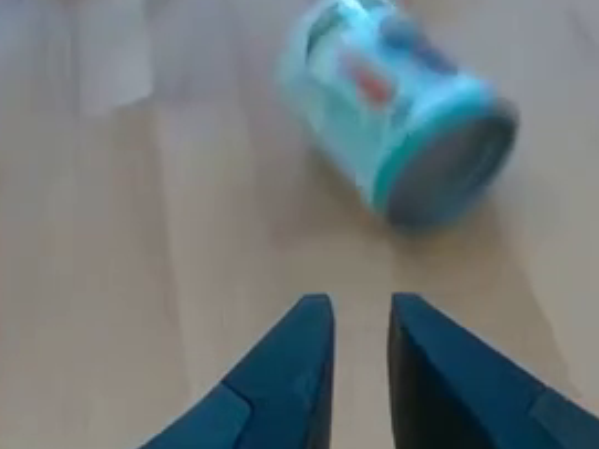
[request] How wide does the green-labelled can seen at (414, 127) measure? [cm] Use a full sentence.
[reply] For the green-labelled can seen at (414, 127), the width is 5.8cm.
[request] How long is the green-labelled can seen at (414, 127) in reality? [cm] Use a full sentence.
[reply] Along its longest axis, the green-labelled can seen at (414, 127) measures 9.8cm.
